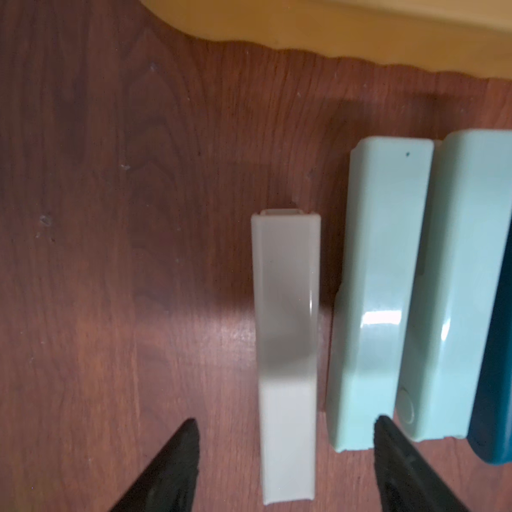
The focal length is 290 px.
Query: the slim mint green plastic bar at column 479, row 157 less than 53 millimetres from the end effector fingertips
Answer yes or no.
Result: no
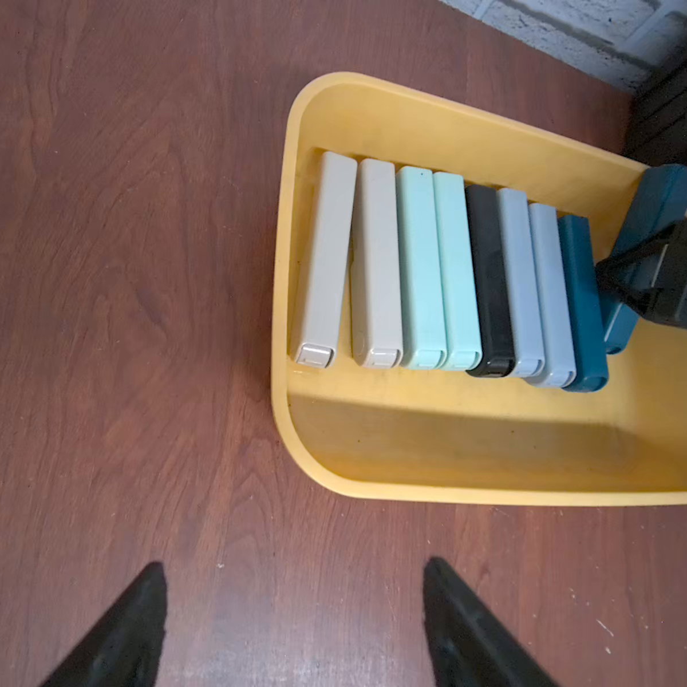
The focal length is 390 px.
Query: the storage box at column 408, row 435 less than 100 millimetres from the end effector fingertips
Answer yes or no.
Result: no
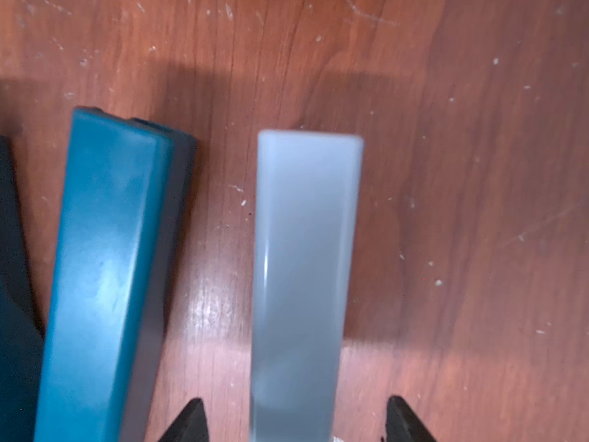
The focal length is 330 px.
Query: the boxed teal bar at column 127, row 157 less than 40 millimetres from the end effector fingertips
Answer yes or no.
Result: no
